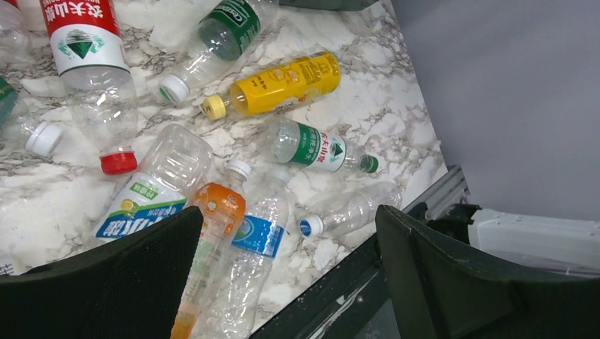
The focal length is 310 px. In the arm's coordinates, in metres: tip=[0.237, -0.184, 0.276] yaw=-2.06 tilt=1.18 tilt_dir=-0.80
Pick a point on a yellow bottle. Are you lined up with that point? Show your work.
Yellow bottle: pixel (284, 86)
Spot straight below the gripper: (158, 225)
Error right in the image ≈ 0.135 m
Error up in the image ≈ 0.192 m
Image right, in the arm's axes = (cos(yaw), sin(yaw)) = (cos(-2.06), sin(-2.06)) = (-0.470, -0.883)
Image up, in the arm's axes = (-sin(yaw), cos(yaw)) = (0.883, -0.470)
Move = error right * image right + error up * image up = 0.135 * (-0.470, -0.883) + 0.192 * (0.883, -0.470) = (0.106, -0.209) m
New position = tip + move = (0.237, -0.184) + (0.106, -0.209) = (0.343, -0.393) m
Length of the move = sqrt(0.106^2 + (-0.209)^2) = 0.234 m
Lined up (within 0.02 m)? 0.234 >= 0.02, so no
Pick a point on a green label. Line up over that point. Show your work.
Green label: pixel (307, 152)
Spot straight below the gripper: (158, 225)
Error right in the image ≈ 0.178 m
Error up in the image ≈ 0.104 m
Image right, in the arm's axes = (cos(yaw), sin(yaw)) = (cos(-2.06), sin(-2.06)) = (-0.470, -0.883)
Image up, in the arm's axes = (-sin(yaw), cos(yaw)) = (0.883, -0.470)
Move = error right * image right + error up * image up = 0.178 * (-0.470, -0.883) + 0.104 * (0.883, -0.470) = (0.008, -0.206) m
New position = tip + move = (0.237, -0.184) + (0.008, -0.206) = (0.245, -0.390) m
Length of the move = sqrt(0.008^2 + (-0.206)^2) = 0.206 m
Already lined up (within 0.02 m)? 0.206 >= 0.02, so no
